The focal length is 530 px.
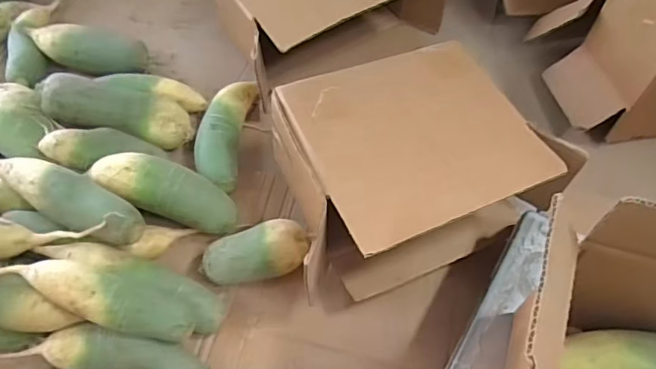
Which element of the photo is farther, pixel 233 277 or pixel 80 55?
pixel 80 55

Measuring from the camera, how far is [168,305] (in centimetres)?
55.7

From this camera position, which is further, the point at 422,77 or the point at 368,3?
the point at 368,3

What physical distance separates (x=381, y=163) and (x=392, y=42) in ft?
1.235

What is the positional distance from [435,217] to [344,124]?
0.151m

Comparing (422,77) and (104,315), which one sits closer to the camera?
(104,315)

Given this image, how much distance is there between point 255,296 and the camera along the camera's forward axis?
650mm

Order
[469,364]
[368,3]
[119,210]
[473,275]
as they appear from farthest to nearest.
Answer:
[368,3] → [473,275] → [119,210] → [469,364]

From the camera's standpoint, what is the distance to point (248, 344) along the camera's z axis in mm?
623

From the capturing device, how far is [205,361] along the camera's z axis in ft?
2.005

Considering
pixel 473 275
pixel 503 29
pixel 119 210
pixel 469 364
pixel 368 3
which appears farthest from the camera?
pixel 503 29

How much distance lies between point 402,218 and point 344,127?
0.132 metres

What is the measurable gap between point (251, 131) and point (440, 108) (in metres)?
0.286

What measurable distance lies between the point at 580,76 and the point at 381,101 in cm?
32.8

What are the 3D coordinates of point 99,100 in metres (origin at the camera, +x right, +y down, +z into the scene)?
(-0.299, -0.110, 0.688)

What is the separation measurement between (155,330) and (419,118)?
373 millimetres

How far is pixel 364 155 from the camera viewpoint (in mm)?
579

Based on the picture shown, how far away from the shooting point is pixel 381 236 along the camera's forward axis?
51.5cm

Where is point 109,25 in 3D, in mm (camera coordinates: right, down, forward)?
(-352, -256, 851)

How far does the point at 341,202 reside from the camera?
0.534 metres

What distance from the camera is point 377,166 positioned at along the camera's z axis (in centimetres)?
57.3

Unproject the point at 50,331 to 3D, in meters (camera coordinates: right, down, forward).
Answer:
(-0.298, 0.159, 0.566)

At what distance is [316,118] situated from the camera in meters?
0.594
